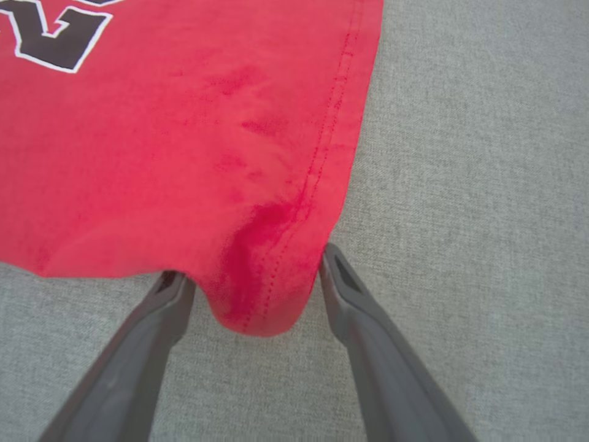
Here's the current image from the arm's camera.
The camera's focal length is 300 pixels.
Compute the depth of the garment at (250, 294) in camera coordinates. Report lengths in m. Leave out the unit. 0.113
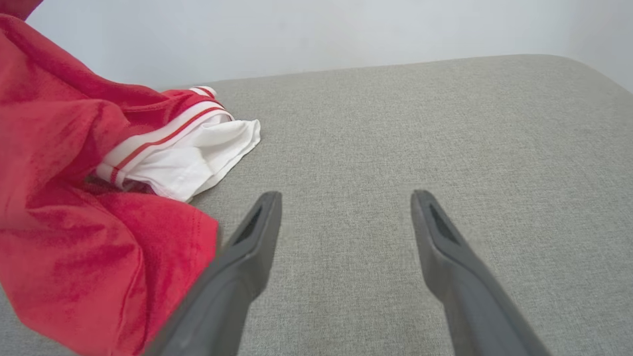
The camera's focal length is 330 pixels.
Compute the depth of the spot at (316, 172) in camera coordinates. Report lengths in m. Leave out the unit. 0.273
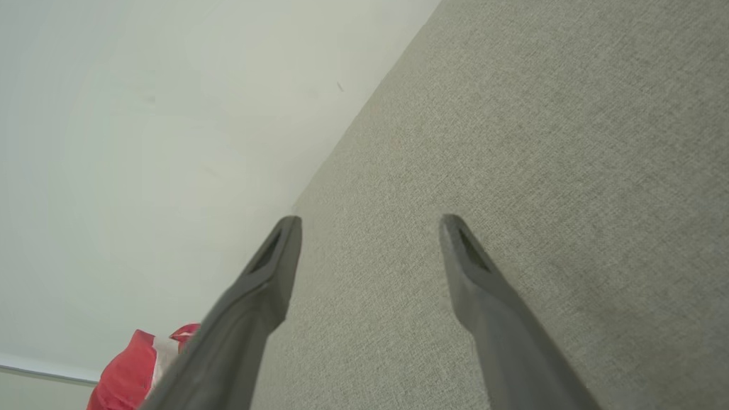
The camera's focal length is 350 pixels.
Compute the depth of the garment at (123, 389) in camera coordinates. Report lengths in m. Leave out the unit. 0.458
